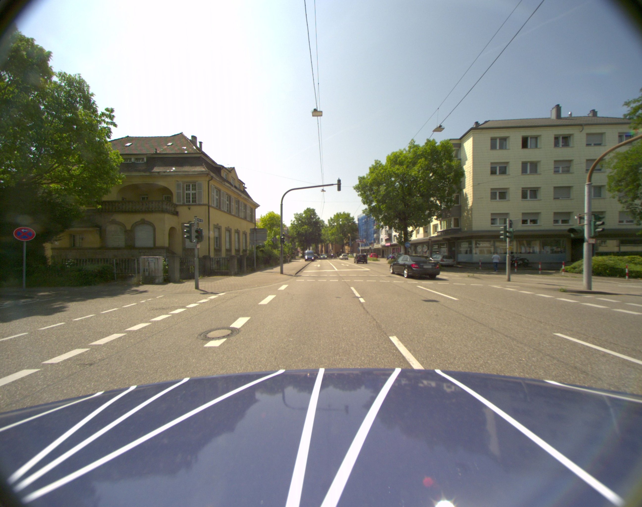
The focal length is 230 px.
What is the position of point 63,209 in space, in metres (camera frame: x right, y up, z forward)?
(-14.12, 2.53, 12.30)

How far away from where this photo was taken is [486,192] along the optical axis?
82.3ft

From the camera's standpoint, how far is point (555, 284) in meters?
15.2

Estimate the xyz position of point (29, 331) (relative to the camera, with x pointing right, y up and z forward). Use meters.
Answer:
(-7.16, -1.84, 5.52)

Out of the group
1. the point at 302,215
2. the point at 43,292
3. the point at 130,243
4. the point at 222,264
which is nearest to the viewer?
the point at 43,292

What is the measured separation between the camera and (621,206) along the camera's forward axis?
64.6 feet

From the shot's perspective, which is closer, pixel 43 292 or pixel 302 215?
pixel 43 292

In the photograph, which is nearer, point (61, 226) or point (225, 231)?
point (61, 226)

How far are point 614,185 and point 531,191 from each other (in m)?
5.81

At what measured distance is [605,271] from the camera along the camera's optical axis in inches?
647

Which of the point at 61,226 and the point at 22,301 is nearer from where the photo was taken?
the point at 22,301

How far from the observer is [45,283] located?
1151 cm

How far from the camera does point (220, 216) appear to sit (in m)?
22.4

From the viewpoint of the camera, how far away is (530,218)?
2513 centimetres

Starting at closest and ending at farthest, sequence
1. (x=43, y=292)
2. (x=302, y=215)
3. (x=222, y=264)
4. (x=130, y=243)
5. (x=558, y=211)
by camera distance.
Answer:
(x=43, y=292)
(x=130, y=243)
(x=222, y=264)
(x=558, y=211)
(x=302, y=215)

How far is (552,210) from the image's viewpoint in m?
24.8

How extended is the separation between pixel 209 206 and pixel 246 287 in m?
11.9

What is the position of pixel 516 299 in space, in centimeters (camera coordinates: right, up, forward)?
(744, -168, 864)

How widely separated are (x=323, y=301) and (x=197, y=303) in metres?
4.61

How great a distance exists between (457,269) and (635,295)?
49.6 ft

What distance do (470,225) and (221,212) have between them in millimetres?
27289

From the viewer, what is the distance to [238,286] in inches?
480

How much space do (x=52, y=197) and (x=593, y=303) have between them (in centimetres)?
2690
